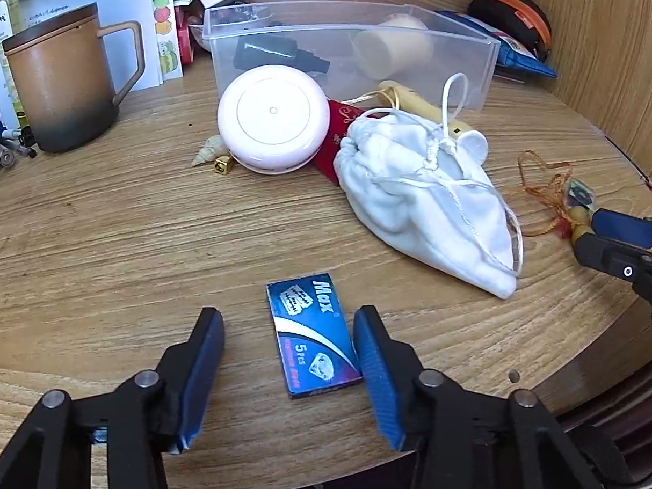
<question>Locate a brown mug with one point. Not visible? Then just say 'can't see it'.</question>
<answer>62,85</answer>
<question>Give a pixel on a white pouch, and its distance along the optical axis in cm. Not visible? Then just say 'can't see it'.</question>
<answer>430,213, 13.0 centimeters</answer>
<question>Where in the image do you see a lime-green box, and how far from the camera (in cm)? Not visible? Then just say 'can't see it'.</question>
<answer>can't see it</answer>
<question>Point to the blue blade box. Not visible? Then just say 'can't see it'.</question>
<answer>314,335</answer>
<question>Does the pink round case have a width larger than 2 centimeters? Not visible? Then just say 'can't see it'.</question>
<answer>Yes.</answer>
